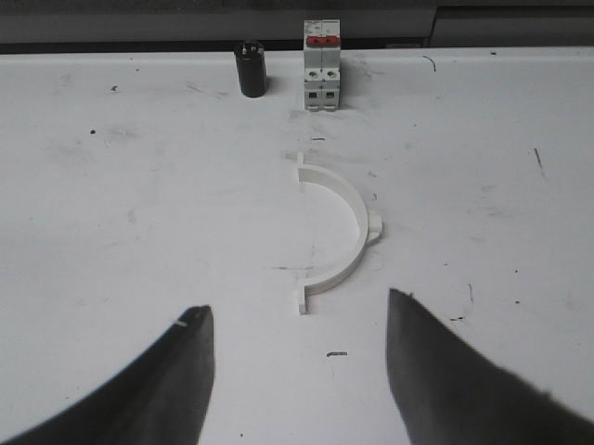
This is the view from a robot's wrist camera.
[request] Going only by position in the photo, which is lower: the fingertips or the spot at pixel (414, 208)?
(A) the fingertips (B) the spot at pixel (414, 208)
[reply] A
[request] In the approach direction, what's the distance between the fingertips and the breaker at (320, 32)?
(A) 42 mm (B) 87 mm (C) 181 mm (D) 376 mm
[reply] D
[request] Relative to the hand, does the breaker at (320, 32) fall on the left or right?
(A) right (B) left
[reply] A
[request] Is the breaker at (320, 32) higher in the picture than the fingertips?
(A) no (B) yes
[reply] B
